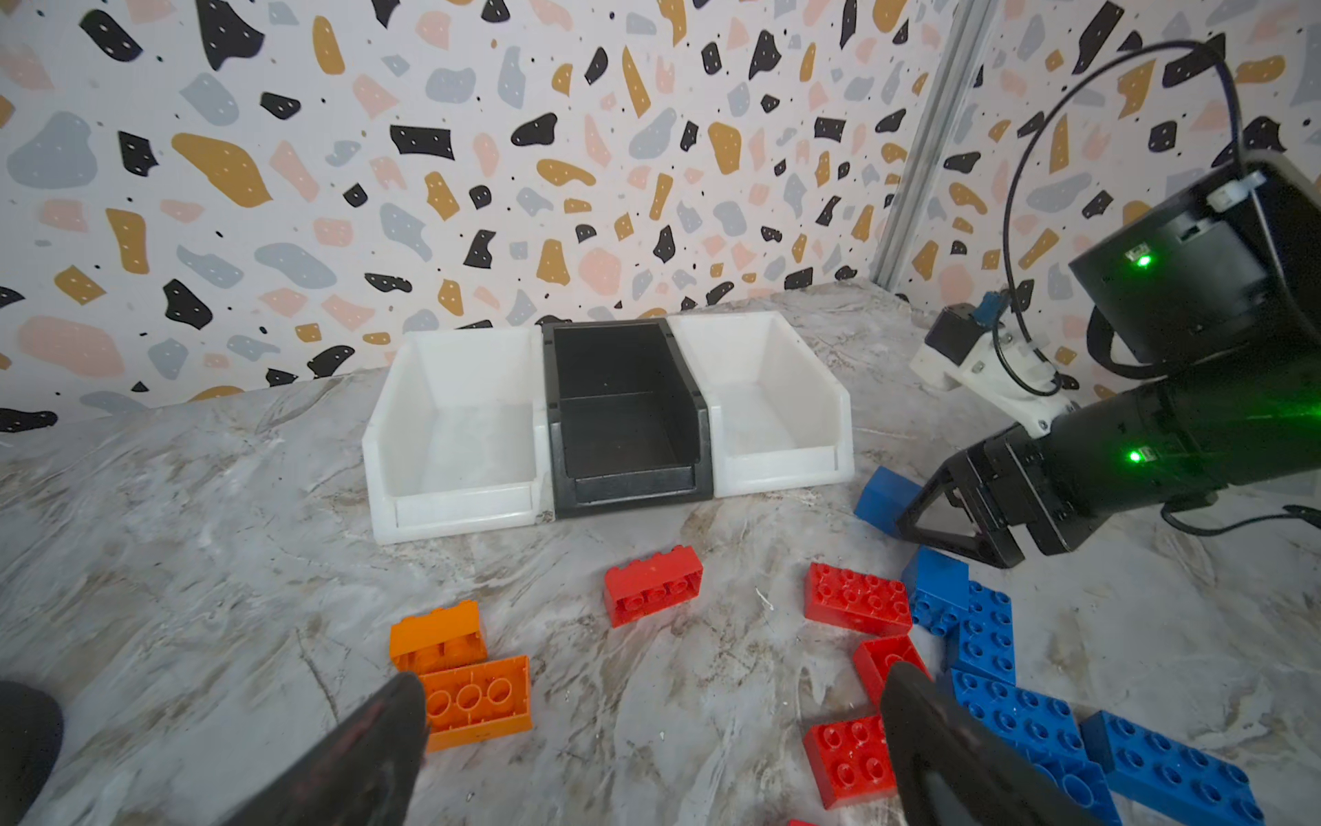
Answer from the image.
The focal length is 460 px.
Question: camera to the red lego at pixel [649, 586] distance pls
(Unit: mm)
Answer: Somewhere near 296 mm.

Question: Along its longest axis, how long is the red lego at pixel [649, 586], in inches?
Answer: It comes to about 2.6 in.

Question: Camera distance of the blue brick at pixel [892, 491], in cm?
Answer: Close to 37.0 cm.

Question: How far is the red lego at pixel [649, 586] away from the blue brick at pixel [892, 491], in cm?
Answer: It's about 21.3 cm.

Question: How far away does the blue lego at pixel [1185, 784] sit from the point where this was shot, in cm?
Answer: It's roughly 24.4 cm from the lens.

